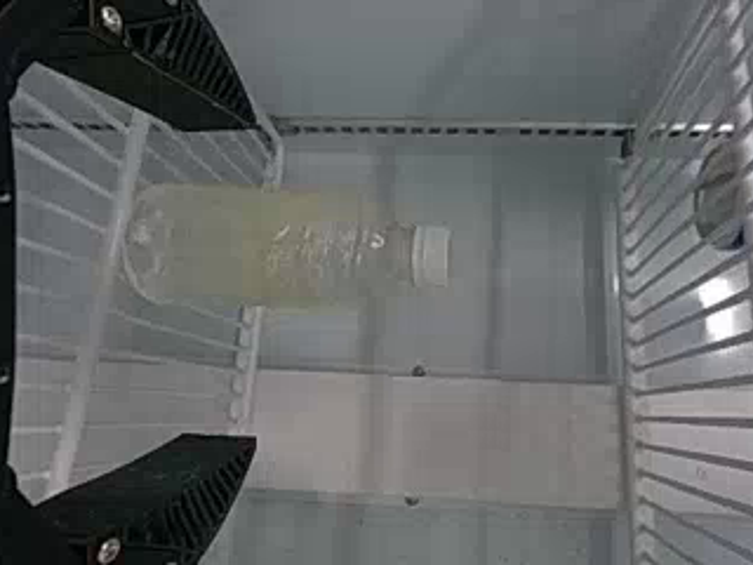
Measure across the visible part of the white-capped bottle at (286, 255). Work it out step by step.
True span ≈ 5.4 cm
Opposite edges: (284, 304), (290, 189)
Span in the image = √((290 − 284)² + (304 − 189)²) = 115 px
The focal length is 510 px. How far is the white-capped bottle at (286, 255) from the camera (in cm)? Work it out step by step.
Depth = focal length × true span / span in the image = 510 × 5.4 / 115 = 23.9 cm
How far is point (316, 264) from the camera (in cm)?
23.1
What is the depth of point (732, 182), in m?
0.222
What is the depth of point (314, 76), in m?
0.346
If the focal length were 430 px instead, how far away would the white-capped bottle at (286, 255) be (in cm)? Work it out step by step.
Depth = focal length × true span / span in the image = 430 × 5.4 / 115 = 20.2 cm
